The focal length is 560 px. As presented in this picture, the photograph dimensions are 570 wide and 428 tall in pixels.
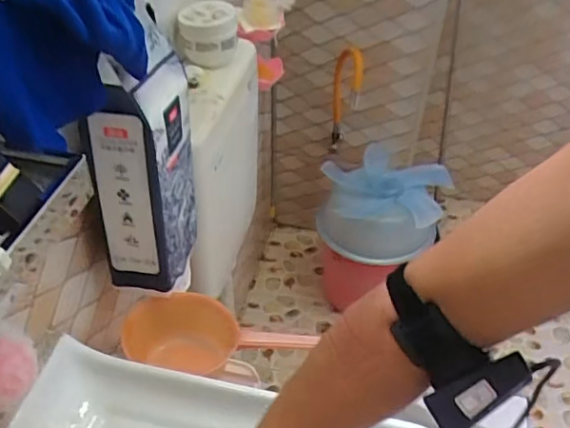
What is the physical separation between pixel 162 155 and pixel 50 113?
0.151 metres

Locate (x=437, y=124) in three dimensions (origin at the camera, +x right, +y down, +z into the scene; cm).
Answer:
(50.8, -28.9, 199.9)

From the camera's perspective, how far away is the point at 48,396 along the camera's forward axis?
2.012 ft

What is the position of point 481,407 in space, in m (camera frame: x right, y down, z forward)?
(0.129, 0.128, 0.362)

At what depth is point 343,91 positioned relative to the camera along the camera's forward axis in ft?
5.447

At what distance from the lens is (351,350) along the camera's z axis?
0.393 metres

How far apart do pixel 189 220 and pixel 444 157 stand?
4.531 feet

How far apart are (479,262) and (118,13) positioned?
1.257ft

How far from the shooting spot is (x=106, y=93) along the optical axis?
614 mm

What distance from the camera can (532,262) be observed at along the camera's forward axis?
0.989 feet

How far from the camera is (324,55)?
5.506ft

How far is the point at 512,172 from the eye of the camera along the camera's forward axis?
1.989 meters

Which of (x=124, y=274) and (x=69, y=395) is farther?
(x=124, y=274)

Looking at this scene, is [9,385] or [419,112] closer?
[9,385]

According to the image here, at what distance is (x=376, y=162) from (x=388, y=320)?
1266mm

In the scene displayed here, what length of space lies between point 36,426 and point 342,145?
1347 millimetres

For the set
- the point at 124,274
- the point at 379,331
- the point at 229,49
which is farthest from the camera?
the point at 229,49

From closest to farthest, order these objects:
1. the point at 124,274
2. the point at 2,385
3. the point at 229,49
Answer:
the point at 2,385
the point at 124,274
the point at 229,49

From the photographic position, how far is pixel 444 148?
1982mm

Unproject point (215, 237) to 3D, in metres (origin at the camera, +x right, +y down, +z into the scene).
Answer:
(-0.130, 0.047, 1.043)

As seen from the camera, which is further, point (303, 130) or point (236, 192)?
point (303, 130)

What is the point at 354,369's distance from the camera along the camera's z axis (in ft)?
1.289

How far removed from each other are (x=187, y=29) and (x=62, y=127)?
1.409 feet
